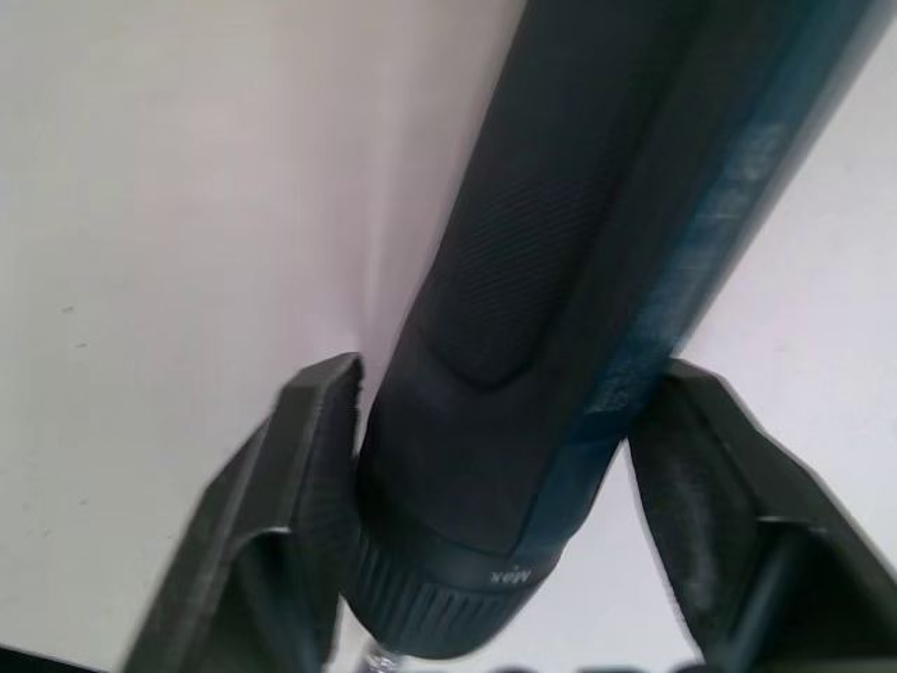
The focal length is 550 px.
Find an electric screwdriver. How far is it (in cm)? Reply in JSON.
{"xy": [649, 122], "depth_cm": 5.8}
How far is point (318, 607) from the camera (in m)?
0.068
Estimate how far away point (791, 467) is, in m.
0.064
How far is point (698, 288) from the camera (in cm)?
6.4
